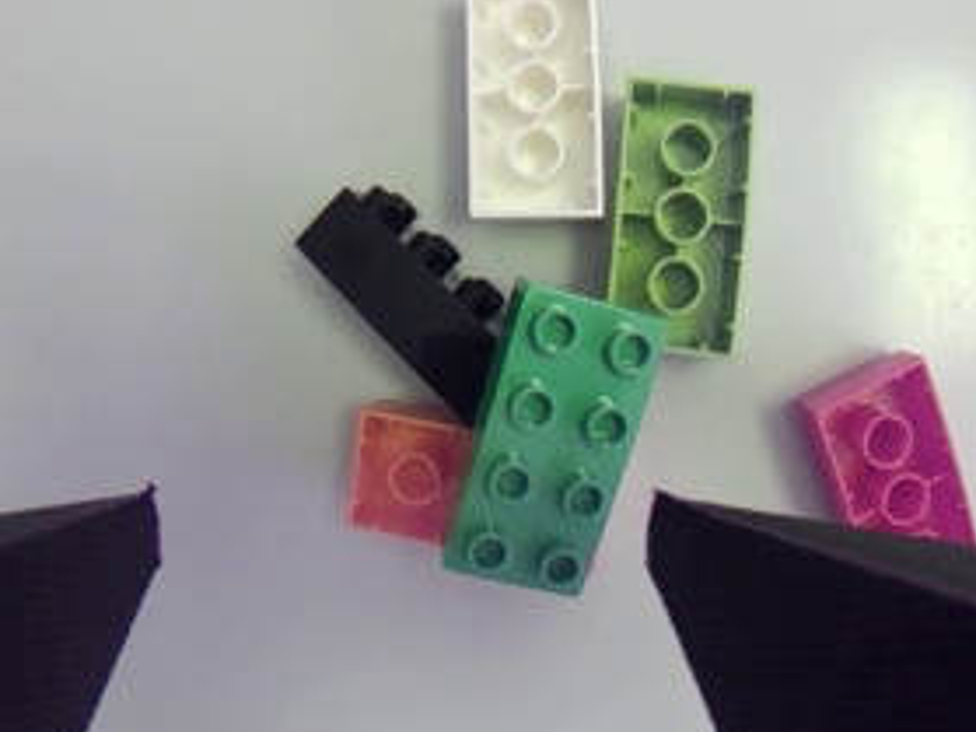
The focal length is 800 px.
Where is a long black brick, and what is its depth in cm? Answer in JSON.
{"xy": [400, 292], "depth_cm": 18.1}
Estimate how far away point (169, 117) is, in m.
0.231
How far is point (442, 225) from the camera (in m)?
0.210
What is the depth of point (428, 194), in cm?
21.1
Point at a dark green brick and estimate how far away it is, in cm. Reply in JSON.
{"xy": [557, 432], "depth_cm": 15.9}
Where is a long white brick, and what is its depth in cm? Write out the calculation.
Location: (529, 71)
Opposite edges: (468, 92), (601, 90)
Span in pixels = sqrt((601 - 468)^2 + (92 - 90)^2) = 133 px
Real span ≈ 3.2 cm
Distance = focal length * real span / span in pixels = 800 * 3.2 / 133 = 19.2 cm
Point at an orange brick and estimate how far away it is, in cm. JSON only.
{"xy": [390, 464], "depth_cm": 19.5}
